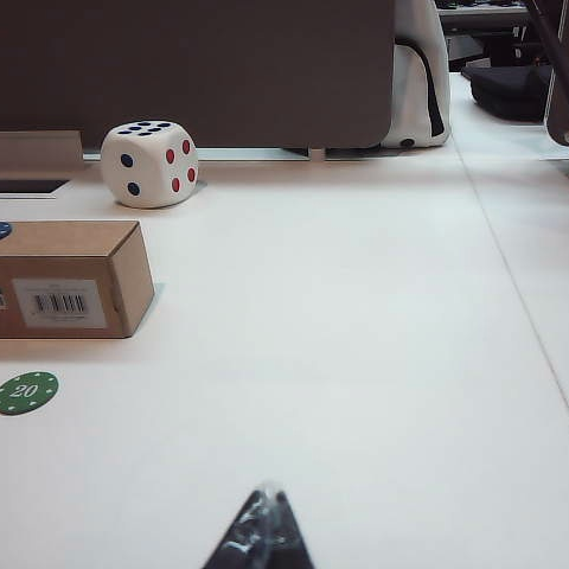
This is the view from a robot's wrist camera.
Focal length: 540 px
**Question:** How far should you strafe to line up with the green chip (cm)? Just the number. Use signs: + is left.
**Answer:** 18.3

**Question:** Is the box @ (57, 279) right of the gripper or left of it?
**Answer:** left

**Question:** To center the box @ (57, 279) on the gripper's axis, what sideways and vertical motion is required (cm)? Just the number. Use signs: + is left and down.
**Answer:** (17.8, 11.2)

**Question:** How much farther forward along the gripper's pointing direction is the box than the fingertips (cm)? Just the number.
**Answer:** 25.6

